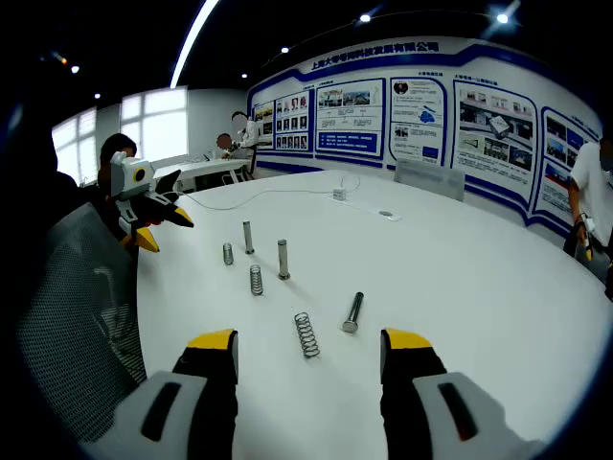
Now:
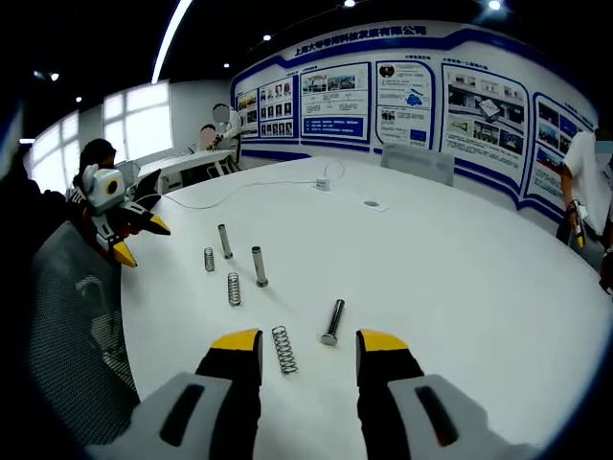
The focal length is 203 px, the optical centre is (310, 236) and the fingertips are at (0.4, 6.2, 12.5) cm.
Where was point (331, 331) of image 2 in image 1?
[352, 319]
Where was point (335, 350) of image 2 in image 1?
[356, 337]
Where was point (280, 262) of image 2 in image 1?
[300, 259]
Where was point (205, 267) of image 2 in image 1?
[224, 261]
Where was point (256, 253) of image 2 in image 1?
[282, 246]
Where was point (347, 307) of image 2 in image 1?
[366, 299]
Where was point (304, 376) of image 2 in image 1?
[325, 360]
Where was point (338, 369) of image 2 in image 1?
[359, 355]
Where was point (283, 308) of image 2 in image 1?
[305, 298]
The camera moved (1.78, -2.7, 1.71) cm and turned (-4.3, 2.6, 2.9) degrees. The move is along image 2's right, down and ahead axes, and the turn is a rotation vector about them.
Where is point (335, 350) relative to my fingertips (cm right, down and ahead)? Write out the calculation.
Same point in image 1: (356, 337)
Lens distortion: too large to triangulate
Depth ≈ 18.4 cm
Right of the camera ≈ 2.6 cm
Down from the camera ≈ 11.7 cm
From the fingertips = (right, down, depth) − fingertips = (2.6, 11.7, 18.4) − (0.4, 6.2, 12.5) = (2.2, 5.5, 5.9) cm
Would closing now pinch that exact spot? no
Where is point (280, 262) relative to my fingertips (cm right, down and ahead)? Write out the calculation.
Same point in image 1: (300, 259)
Lens distortion: small
Without the rotation = (300, 259) rotated by (4.3, -2.6, -2.9) degrees = (292, 244)
Disparity in y = 244 − 262 = -18 px
Pixels from centre = 244 − 236 = 8 px
Depth = (focal length × move down − pixels from centre × move ahead) ÷ disparity = (203 × (-2.7) − 8 × 1.71) ÷ (-18) = (-548.1 − 13.68) ÷ (-18) = -561.78 ÷ (-18) = 31.2 cm
Right of the camera = (x − centre x) × depth ÷ focal length = (280 − 310) × 31.2 ÷ 203 = -4.6 cm
Down from the camera = (y − centre y) × depth ÷ focal length = (262 − 236) × 31.2 ÷ 203 = 4.0 cm
From the fingertips = (right, down, depth) − fingertips = (-4.6, 4.0, 31.2) − (0.4, 6.2, 12.5) = (-5.0, -2.2, 18.7) cm
Would closing now pinch that exact spot? no
